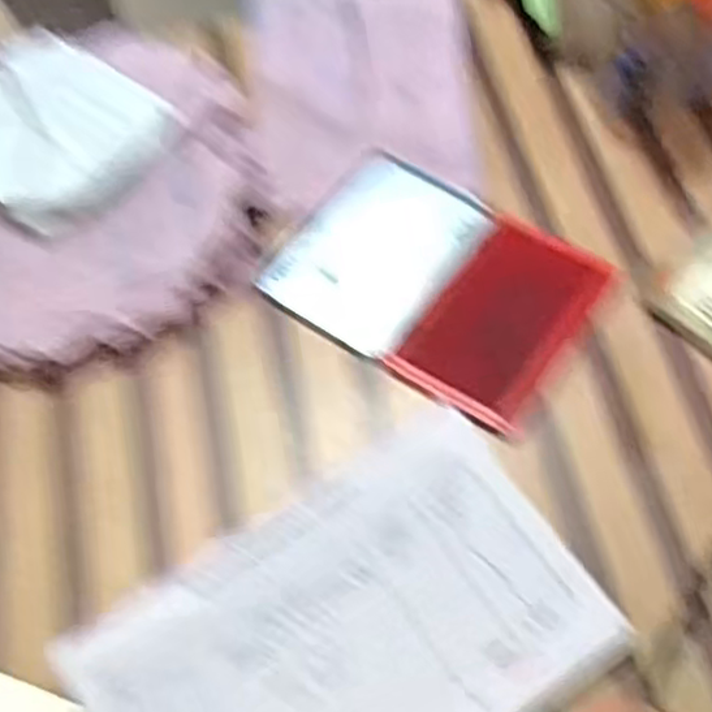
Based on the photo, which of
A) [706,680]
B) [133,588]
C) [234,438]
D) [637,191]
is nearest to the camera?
[706,680]

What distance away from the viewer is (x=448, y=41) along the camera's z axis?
22.96 inches

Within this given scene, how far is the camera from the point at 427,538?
0.406 m

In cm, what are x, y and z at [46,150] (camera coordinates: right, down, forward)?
(-16.6, -11.0, 50.3)

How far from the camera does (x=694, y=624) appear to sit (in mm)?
384

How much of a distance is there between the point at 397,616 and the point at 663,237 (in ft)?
0.867

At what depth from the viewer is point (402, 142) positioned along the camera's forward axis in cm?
54.5

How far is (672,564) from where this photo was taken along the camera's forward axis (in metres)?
0.399

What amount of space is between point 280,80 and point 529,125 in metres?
0.161

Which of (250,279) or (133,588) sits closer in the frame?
(133,588)

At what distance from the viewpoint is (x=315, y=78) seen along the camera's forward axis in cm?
57.7

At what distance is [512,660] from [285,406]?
0.175 meters

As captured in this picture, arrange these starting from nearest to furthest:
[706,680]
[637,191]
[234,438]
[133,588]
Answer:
[706,680], [133,588], [234,438], [637,191]

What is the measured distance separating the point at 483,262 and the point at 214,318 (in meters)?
0.153

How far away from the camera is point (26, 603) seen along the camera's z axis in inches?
16.72

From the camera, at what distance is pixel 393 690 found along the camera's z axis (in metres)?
0.376

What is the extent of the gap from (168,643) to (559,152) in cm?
36.0

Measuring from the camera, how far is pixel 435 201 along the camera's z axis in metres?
0.524

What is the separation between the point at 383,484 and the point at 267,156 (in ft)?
0.760

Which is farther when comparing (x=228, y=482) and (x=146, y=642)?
(x=228, y=482)

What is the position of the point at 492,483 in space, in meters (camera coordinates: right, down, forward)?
(0.066, 0.061, 0.416)

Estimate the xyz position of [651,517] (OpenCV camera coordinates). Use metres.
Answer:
(0.142, 0.078, 0.412)

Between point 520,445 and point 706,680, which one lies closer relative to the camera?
point 706,680
